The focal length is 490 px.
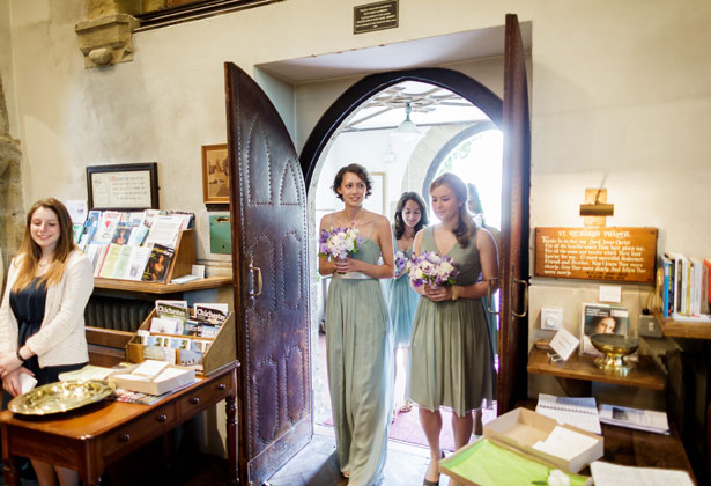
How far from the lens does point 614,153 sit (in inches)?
92.8

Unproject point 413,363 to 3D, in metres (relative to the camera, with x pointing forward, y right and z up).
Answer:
(2.99, 0.35, -0.73)

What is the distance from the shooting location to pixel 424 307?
2.95 meters

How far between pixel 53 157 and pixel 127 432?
2.71 metres

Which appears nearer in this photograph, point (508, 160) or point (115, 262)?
point (508, 160)

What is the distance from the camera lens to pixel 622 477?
4.91 ft

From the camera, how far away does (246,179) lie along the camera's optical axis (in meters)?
2.80

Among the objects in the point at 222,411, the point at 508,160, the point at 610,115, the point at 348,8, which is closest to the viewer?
the point at 508,160

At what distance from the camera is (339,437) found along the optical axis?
3217 mm

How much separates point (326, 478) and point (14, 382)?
1.90m

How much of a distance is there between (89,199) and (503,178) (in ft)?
10.5

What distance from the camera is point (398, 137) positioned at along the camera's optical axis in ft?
26.4

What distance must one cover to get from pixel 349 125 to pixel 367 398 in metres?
5.68

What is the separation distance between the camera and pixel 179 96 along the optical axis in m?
3.42

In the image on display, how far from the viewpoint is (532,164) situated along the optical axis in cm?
251

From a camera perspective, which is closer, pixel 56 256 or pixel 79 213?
pixel 56 256

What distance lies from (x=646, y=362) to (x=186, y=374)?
7.24 ft

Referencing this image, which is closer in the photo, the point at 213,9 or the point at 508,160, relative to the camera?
the point at 508,160

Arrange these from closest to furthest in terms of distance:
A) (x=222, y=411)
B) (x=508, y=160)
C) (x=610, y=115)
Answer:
(x=508, y=160), (x=610, y=115), (x=222, y=411)

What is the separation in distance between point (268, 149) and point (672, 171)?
216cm

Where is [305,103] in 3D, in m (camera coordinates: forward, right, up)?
(3.65, -0.37, 1.03)

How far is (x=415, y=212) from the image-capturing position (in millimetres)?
4102

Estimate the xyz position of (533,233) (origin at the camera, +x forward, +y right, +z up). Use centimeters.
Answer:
(251, 91, 5)
